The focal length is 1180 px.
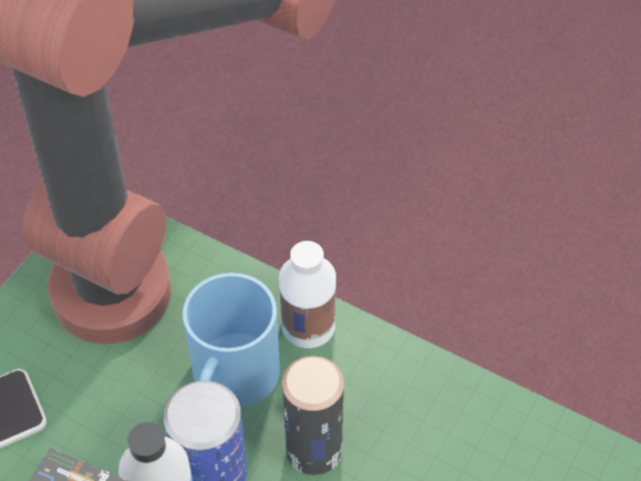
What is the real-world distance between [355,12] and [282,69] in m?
0.25

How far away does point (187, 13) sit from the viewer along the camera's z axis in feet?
3.38

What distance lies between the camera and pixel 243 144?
250.3 centimetres

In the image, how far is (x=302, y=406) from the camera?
39.31 inches

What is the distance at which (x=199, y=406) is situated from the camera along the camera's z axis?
1009 millimetres

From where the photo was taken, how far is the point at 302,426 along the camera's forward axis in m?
1.02

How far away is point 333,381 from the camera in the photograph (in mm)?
1010

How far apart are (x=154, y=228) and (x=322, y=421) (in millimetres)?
259

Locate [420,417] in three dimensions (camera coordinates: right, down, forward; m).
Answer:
(0.096, 0.171, 1.140)

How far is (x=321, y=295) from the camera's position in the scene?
1.12 m

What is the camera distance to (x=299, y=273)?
110.6 cm

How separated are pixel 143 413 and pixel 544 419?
1.271 ft

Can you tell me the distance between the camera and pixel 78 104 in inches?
37.60

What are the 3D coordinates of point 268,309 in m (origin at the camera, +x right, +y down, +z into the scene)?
(-0.050, 0.066, 1.123)

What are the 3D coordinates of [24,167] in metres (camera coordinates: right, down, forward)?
(-0.622, -0.153, 2.466)
